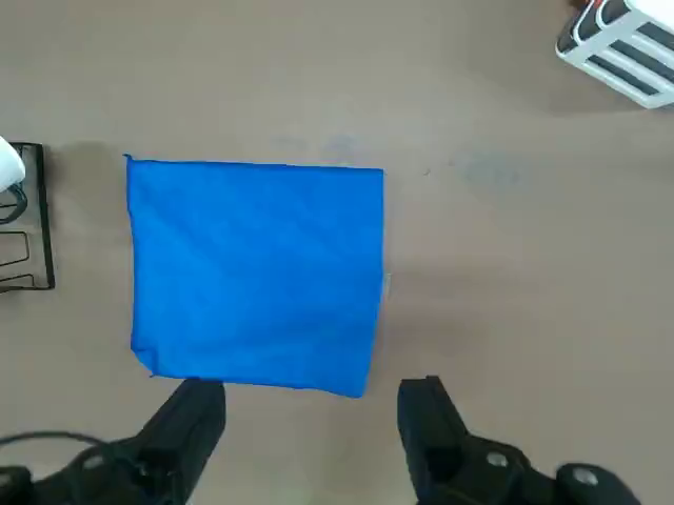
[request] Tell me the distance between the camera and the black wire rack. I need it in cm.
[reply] 63.9
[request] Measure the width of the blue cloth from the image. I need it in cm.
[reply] 38.5
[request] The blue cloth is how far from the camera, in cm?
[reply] 61.9
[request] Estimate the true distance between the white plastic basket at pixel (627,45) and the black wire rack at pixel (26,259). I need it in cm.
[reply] 87.9
